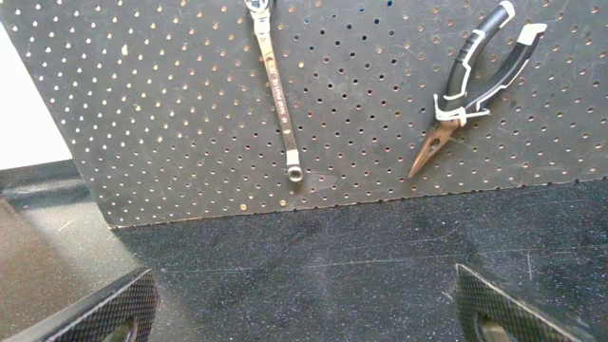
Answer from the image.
Operator: if the hand moves 0.1 m straight ahead, does it still fall short of the silver wrench
Yes or no?
Robot: yes
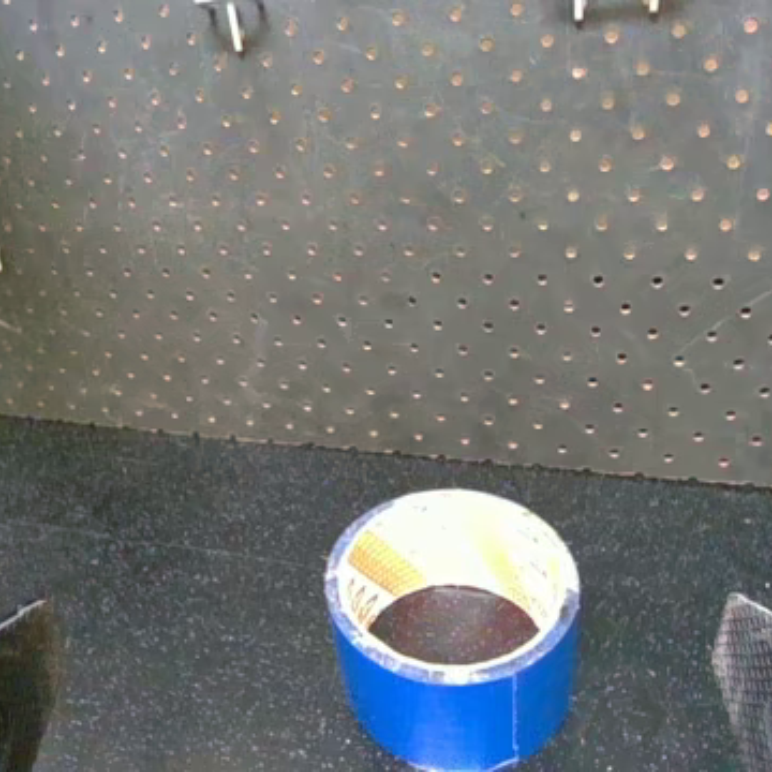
Operator: if the hand moves 0.03 m straight ahead, does it still fall short of the tape roll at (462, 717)
Yes or no?
Robot: yes
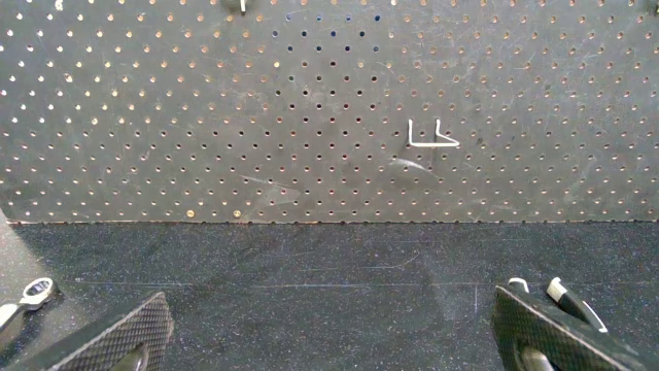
Operator: if the hand moves 0.49 m straight ahead, does it still fall short of the perforated pegboard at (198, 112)
Yes or no?
Robot: no
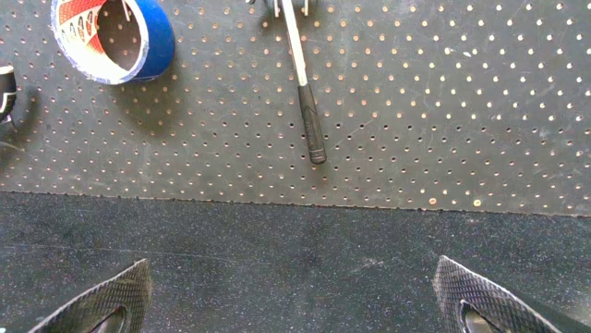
Operator: if the hand moves 0.3 m straight ahead, does it still fall short of the tape roll
Yes or no?
Robot: no
